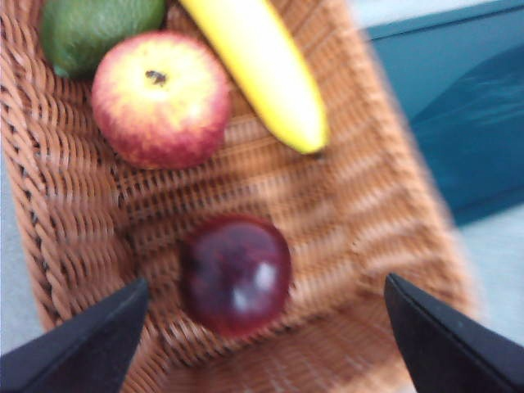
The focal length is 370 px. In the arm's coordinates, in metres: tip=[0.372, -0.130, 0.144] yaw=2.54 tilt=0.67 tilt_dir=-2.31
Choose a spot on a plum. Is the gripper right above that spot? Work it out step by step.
Plum: at (236, 274)
Spot straight below the gripper: (259, 294)
Offset right in the image: about -0.011 m
Offset up in the image: about 0.009 m
Image right, in the arm's axes = (cos(yaw), sin(yaw)) = (cos(2.54), sin(2.54)) = (-0.824, 0.566)
Image up, in the arm's axes = (-sin(yaw), cos(yaw)) = (-0.566, -0.824)
Move = offset right * image right + offset up * image up = -0.011 * (-0.824, 0.566) + 0.009 * (-0.566, -0.824) = (0.004, -0.014) m
Goal = tip + move = (0.372, -0.130) + (0.004, -0.014) = (0.376, -0.144) m
Length of the move = sqrt(0.004^2 + (-0.014)^2) = 0.015 m
Lined up (within 0.02 m)? 0.015 < 0.02, so yes
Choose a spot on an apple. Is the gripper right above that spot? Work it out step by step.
Apple: at (160, 98)
Spot straight below the gripper: (259, 294)
Offset right in the image: about -0.049 m
Offset up in the image: about 0.088 m
Image right, in the arm's axes = (cos(yaw), sin(yaw)) = (cos(2.54), sin(2.54)) = (-0.824, 0.566)
Image up, in the arm's axes = (-sin(yaw), cos(yaw)) = (-0.566, -0.824)
Move = offset right * image right + offset up * image up = -0.049 * (-0.824, 0.566) + 0.088 * (-0.566, -0.824) = (-0.009, -0.100) m
Goal = tip + move = (0.372, -0.130) + (-0.009, -0.100) = (0.363, -0.230) m
Length of the move = sqrt((-0.009)^2 + (-0.100)^2) = 0.100 m
Lined up (within 0.02 m)? 0.100 >= 0.02, so no
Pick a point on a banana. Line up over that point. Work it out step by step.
Banana: at (258, 70)
Spot straight below the gripper: (259, 294)
Offset right in the image: about 0.000 m
Offset up in the image: about 0.126 m
Image right, in the arm's axes = (cos(yaw), sin(yaw)) = (cos(2.54), sin(2.54)) = (-0.824, 0.566)
Image up, in the arm's axes = (-sin(yaw), cos(yaw)) = (-0.566, -0.824)
Move = offset right * image right + offset up * image up = 0.000 * (-0.824, 0.566) + 0.126 * (-0.566, -0.824) = (-0.071, -0.104) m
Goal = tip + move = (0.372, -0.130) + (-0.071, -0.104) = (0.301, -0.234) m
Length of the move = sqrt((-0.071)^2 + (-0.104)^2) = 0.126 m
Already lined up (within 0.02 m)? 0.126 >= 0.02, so no
